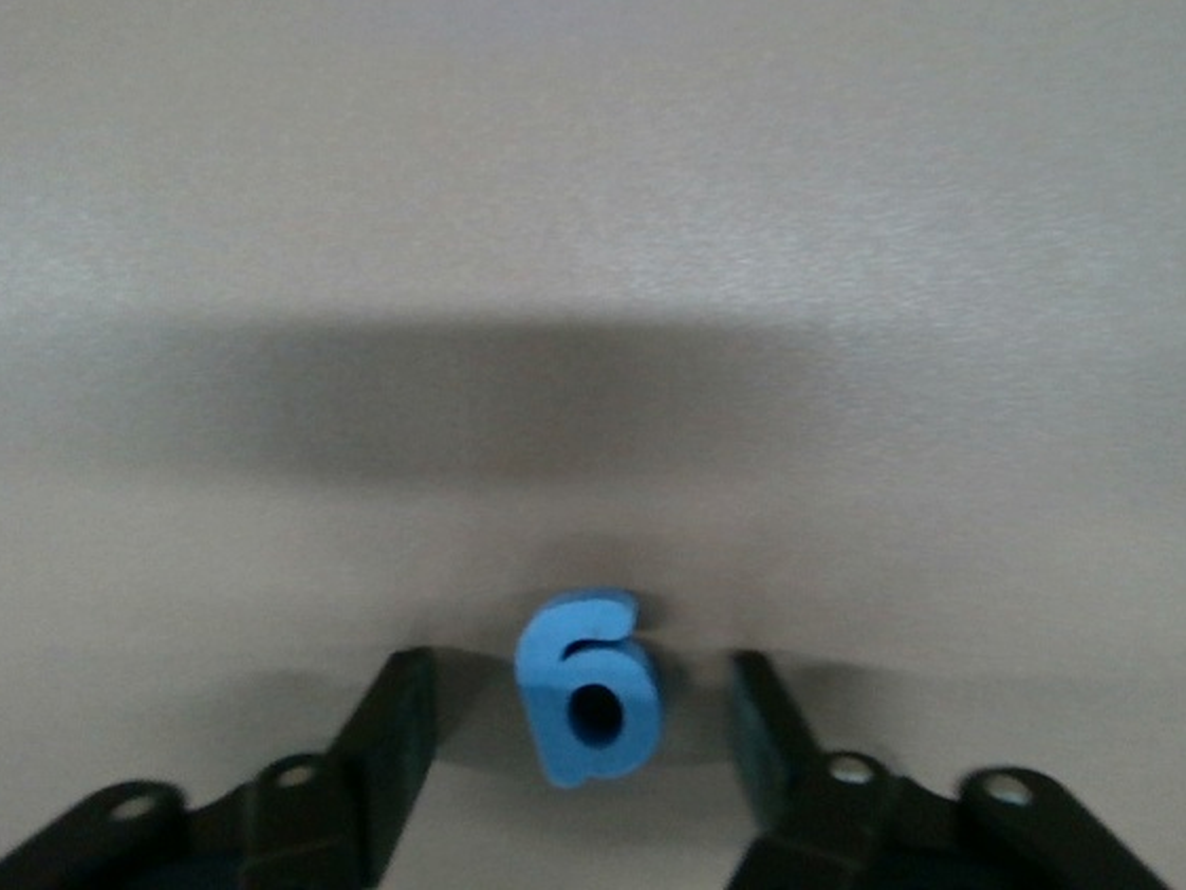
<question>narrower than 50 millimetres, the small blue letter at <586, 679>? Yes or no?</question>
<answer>Yes</answer>
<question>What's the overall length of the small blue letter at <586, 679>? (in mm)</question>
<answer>32</answer>
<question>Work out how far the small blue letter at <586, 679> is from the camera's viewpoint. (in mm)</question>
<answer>141</answer>
